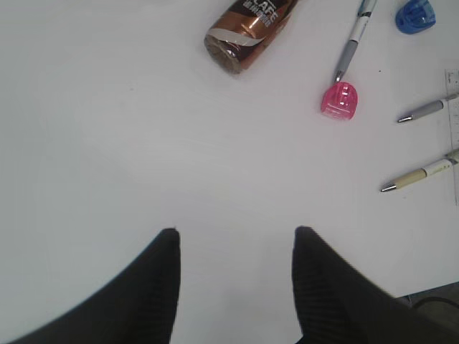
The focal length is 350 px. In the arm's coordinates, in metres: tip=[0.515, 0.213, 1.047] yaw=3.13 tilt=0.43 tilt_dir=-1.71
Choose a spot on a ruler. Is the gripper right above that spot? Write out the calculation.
Ruler: pixel (452, 73)
Where the gripper would land: (218, 202)
Gap right in the image ≈ 0.277 m
Gap up in the image ≈ 0.157 m
Image right, in the arm's axes = (cos(yaw), sin(yaw)) = (cos(3.13), sin(3.13)) = (-1.000, 0.012)
Image up, in the arm's axes = (-sin(yaw), cos(yaw)) = (-0.012, -1.000)
Move = gap right * image right + gap up * image up = 0.277 * (-1.000, 0.012) + 0.157 * (-0.012, -1.000) = (-0.279, -0.154) m
Target = tip + move = (0.515, 0.213) + (-0.279, -0.154) = (0.236, 0.059) m
Distance to move = sqrt((-0.279)^2 + (-0.154)^2) = 0.319 m
Lined up (within 0.02 m)? 0.319 >= 0.02, so no
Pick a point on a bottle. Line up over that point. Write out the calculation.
Bottle: pixel (247, 28)
Where the gripper would land: (218, 202)
Gap right in the image ≈ 0.026 m
Gap up in the image ≈ 0.178 m
Image right, in the arm's axes = (cos(yaw), sin(yaw)) = (cos(3.13), sin(3.13)) = (-1.000, 0.012)
Image up, in the arm's axes = (-sin(yaw), cos(yaw)) = (-0.012, -1.000)
Move = gap right * image right + gap up * image up = 0.026 * (-1.000, 0.012) + 0.178 * (-0.012, -1.000) = (-0.028, -0.178) m
Target = tip + move = (0.515, 0.213) + (-0.028, -0.178) = (0.487, 0.035) m
Distance to move = sqrt((-0.028)^2 + (-0.178)^2) = 0.180 m
Lined up to begin with (within 0.02 m)? 0.180 >= 0.02, so no
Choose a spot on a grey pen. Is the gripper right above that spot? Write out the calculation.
Grey pen: pixel (345, 57)
Where the gripper would land: (218, 202)
Gap right in the image ≈ 0.145 m
Gap up in the image ≈ 0.170 m
Image right, in the arm's axes = (cos(yaw), sin(yaw)) = (cos(3.13), sin(3.13)) = (-1.000, 0.012)
Image up, in the arm's axes = (-sin(yaw), cos(yaw)) = (-0.012, -1.000)
Move = gap right * image right + gap up * image up = 0.145 * (-1.000, 0.012) + 0.170 * (-0.012, -1.000) = (-0.147, -0.168) m
Target = tip + move = (0.515, 0.213) + (-0.147, -0.168) = (0.368, 0.045) m
Distance to move = sqrt((-0.147)^2 + (-0.168)^2) = 0.223 m
Lined up (within 0.02 m)? 0.223 >= 0.02, so no
